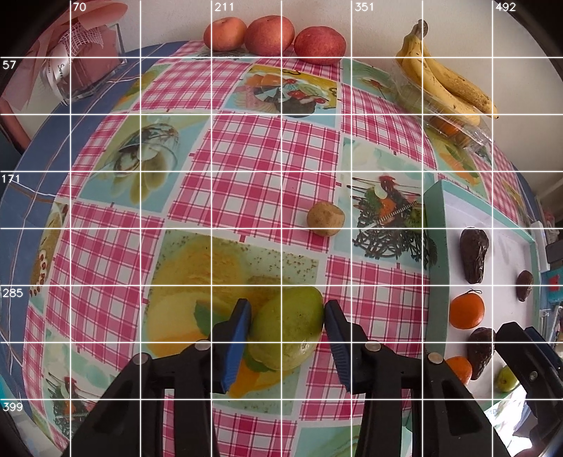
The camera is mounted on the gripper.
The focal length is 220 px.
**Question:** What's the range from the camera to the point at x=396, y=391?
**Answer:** 0.051 m

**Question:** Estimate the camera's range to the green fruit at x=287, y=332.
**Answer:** 0.102 m

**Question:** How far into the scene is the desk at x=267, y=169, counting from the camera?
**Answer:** 0.166 m

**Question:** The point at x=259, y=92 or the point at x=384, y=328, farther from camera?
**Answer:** the point at x=259, y=92

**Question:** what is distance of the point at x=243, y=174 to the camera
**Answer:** 0.162 m

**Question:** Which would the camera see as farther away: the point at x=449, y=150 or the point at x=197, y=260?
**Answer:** the point at x=449, y=150

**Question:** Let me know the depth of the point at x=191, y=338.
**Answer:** 0.123 m

